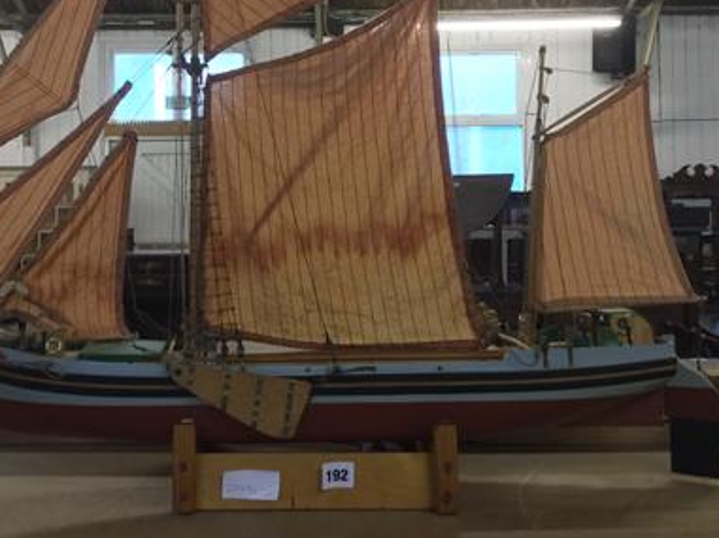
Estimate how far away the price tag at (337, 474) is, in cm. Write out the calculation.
Opposite edges: (320, 475), (355, 475)
True size ≈ 6.9 cm
Size in pixels = 355 − 320 = 35 px
Focal length ≈ 780 px
Distance from the camera = focal length × true size / size in pixels = 780 × 6.9 / 35 = 153.8 cm
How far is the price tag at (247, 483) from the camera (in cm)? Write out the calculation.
Opposite edges: (220, 484), (280, 486)
True size ≈ 11.8 cm
Size in pixels = √((280 − 220)² + (486 − 484)²) = 60 px
Distance from the camera = focal length × true size / size in pixels = 780 × 11.8 / 60 = 153.4 cm
